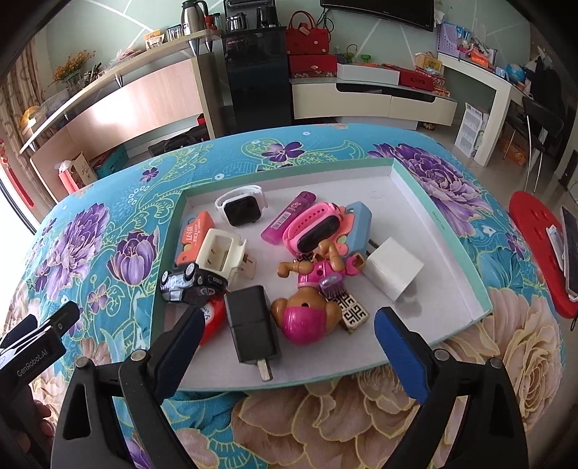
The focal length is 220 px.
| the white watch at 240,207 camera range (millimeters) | 231 |
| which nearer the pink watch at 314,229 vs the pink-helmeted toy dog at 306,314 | pink-helmeted toy dog |
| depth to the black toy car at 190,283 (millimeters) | 150 |
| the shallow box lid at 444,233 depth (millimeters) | 195 |
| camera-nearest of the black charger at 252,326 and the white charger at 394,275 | black charger |
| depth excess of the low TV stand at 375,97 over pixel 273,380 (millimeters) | 918 |
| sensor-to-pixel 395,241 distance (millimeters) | 183 |
